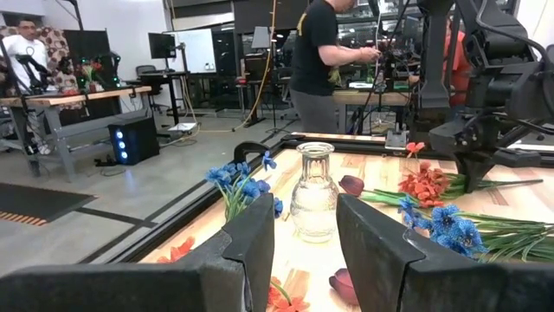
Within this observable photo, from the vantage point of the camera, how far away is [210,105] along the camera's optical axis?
5781 mm

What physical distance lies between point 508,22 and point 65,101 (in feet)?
11.078

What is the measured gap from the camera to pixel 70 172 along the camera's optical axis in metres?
2.941

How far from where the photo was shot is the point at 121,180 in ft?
9.644

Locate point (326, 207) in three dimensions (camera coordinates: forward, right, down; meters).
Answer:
(0.380, 0.064, 0.066)

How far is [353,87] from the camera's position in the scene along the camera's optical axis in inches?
86.04

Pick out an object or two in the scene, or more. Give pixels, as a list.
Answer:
- clear vase (313,191)
- table (374,98)

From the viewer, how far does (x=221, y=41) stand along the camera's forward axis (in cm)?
520.6

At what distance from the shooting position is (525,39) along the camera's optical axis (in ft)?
1.344

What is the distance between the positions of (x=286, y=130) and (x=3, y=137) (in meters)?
3.800

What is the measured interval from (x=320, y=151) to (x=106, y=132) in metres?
3.675

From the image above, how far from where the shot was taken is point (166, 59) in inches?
153.52

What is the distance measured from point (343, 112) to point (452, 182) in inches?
65.82

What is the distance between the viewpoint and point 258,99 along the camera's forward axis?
463.3 centimetres

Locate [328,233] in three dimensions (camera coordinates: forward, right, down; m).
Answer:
(0.388, 0.067, 0.103)

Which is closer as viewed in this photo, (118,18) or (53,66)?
(53,66)

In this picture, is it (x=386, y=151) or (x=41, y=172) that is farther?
(x=41, y=172)

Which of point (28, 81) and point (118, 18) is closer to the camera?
point (28, 81)
